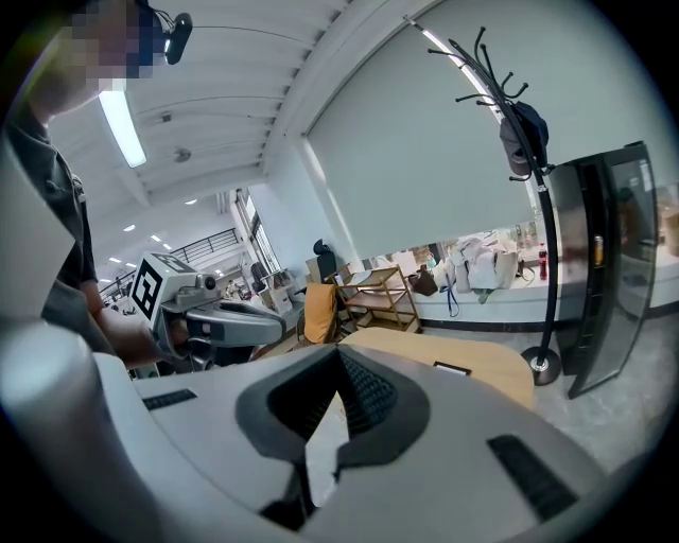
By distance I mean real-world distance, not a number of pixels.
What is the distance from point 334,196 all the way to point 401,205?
34.23 inches

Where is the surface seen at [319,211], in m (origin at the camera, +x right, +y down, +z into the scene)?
(-0.253, -0.678, 1.823)

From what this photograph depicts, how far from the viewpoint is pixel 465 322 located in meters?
1.068

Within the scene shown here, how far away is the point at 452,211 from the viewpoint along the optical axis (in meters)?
1.031

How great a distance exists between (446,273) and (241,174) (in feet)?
9.994

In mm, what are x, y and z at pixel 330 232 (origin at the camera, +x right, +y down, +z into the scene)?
(-126, -424, 1844)

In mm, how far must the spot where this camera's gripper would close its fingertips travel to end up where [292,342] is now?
2065

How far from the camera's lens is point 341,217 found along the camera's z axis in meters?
1.894

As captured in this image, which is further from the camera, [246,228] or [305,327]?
[246,228]

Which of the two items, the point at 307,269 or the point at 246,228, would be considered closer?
the point at 307,269

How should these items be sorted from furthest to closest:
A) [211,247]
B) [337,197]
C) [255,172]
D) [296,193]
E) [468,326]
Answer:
[211,247], [255,172], [296,193], [337,197], [468,326]

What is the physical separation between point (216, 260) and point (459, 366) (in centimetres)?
532.4

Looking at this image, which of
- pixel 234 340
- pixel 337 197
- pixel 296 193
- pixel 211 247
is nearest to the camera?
pixel 234 340

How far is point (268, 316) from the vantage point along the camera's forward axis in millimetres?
165

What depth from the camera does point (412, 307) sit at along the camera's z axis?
131.1 cm

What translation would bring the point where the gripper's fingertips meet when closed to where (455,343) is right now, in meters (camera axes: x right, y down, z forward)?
(0.518, 0.279, 0.487)

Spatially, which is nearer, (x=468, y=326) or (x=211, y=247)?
(x=468, y=326)

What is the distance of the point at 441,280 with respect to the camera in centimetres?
115.9

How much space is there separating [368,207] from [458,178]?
0.876 m

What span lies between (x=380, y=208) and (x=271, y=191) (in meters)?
2.060

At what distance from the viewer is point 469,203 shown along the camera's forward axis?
91.4 centimetres

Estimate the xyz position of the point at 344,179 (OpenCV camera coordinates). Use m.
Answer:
(0.033, -0.987, 1.641)

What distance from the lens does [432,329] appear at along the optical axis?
1314mm

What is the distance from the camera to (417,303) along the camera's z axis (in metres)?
1.358

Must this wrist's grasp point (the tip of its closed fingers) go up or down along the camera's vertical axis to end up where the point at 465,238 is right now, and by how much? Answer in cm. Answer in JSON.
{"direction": "up", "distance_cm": 28.8}

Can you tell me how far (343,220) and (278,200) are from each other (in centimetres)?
130.5

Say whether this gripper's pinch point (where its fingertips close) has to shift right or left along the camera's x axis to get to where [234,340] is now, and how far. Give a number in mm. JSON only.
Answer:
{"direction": "left", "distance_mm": 91}
